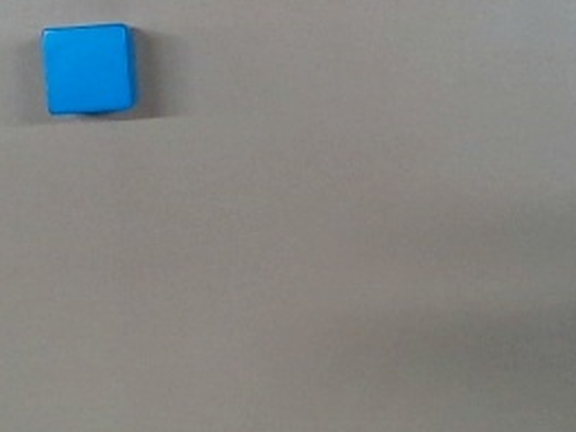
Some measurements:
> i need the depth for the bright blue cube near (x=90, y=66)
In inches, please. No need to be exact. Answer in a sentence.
The estimated depth of the bright blue cube near (x=90, y=66) from the camera is 19 inches.
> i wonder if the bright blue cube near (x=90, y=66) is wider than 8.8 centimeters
nope
